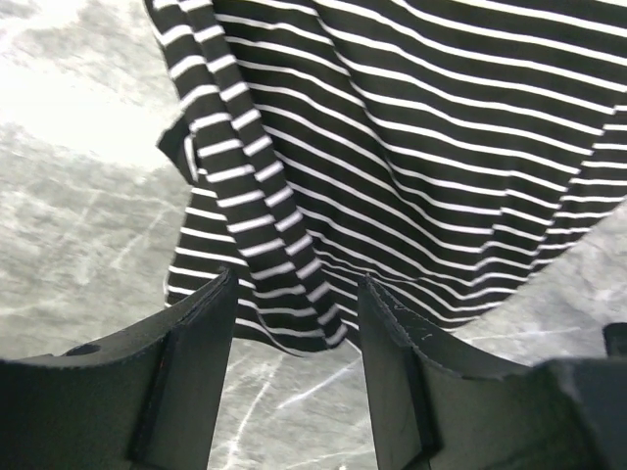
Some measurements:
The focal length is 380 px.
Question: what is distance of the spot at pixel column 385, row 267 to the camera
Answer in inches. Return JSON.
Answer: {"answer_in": 8.4}

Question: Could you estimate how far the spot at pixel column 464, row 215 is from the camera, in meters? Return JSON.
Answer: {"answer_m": 0.198}

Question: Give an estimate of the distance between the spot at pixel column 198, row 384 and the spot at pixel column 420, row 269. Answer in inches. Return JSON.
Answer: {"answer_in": 5.8}

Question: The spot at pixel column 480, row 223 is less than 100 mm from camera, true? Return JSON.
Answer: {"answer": false}

